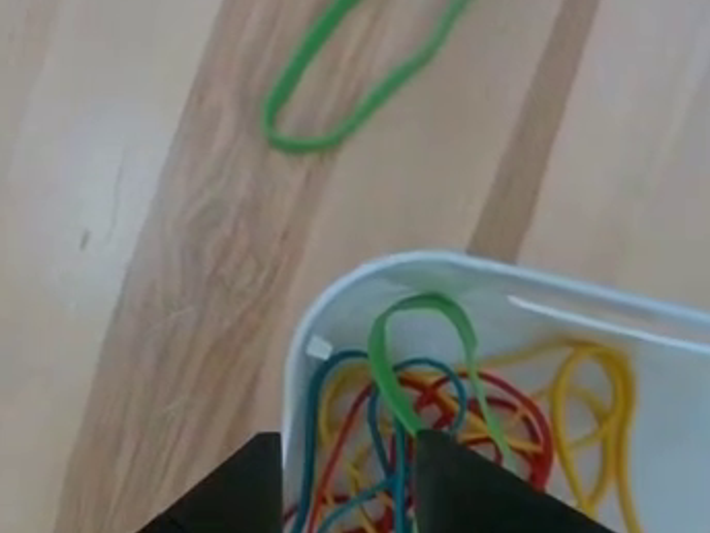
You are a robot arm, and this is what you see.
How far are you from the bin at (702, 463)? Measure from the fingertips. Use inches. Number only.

5.4

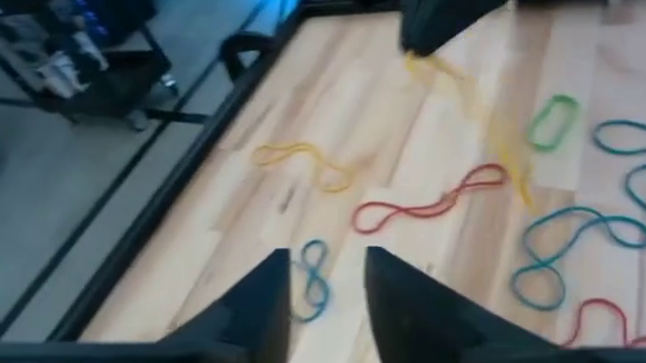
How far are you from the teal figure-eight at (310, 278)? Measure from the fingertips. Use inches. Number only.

10.9

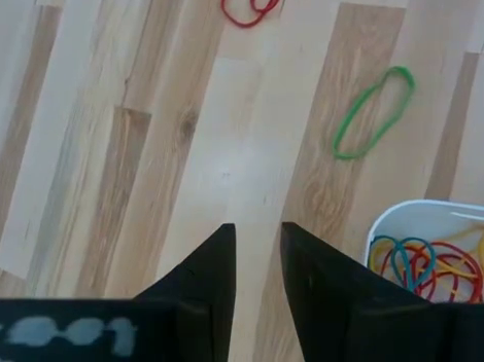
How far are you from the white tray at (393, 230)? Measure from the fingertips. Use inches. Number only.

6.1

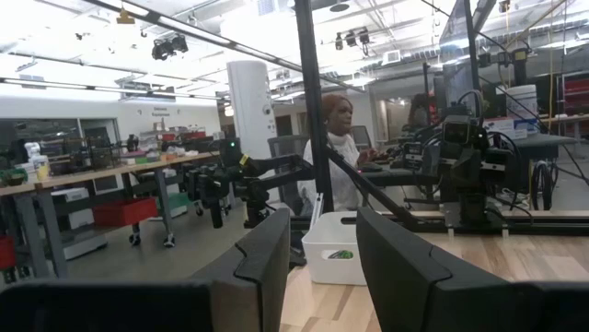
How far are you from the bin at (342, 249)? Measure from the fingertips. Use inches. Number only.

17.5

